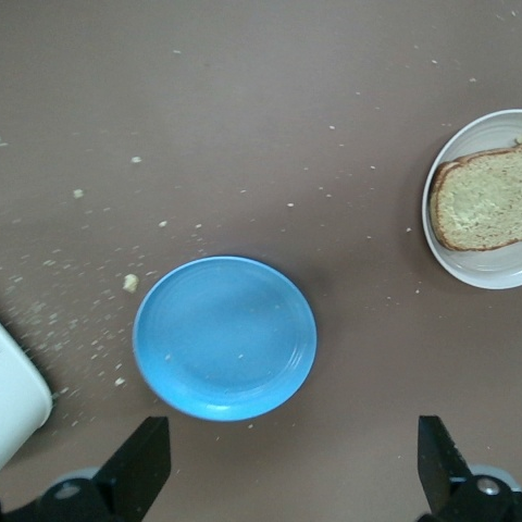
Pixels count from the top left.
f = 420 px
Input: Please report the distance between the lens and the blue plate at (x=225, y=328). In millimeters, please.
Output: 478 millimeters
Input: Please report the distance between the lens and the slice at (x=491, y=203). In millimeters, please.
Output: 461 millimeters
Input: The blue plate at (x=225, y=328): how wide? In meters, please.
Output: 0.196 meters
